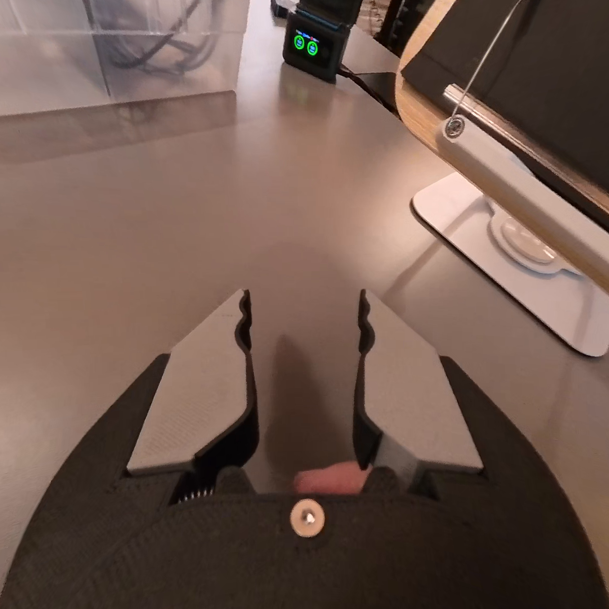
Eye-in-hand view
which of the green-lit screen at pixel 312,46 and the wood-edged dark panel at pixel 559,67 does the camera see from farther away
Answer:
green-lit screen
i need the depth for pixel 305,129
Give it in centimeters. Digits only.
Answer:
33.4
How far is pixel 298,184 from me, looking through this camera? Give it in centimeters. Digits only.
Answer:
27.7
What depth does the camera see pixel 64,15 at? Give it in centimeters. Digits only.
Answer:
21.1
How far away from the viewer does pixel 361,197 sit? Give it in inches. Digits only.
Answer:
11.5
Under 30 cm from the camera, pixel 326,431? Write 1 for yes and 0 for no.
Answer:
1
